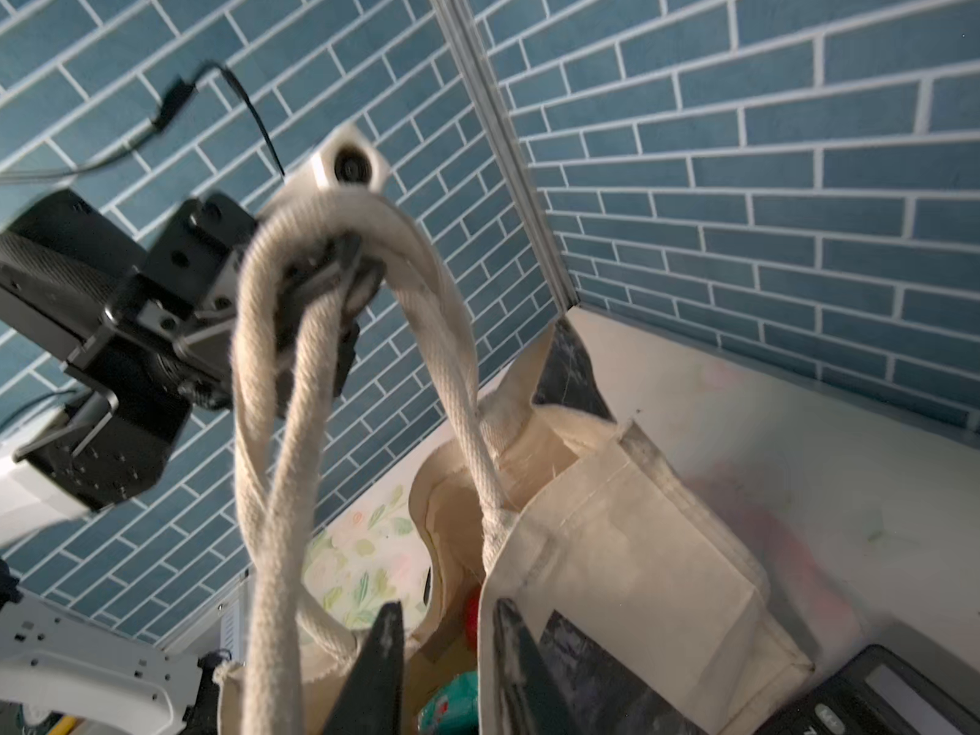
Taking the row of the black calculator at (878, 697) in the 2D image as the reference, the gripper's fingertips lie above it.
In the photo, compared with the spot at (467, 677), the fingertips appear higher.
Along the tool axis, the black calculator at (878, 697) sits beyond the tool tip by 10 cm.
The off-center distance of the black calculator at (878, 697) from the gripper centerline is 31 cm to the right.
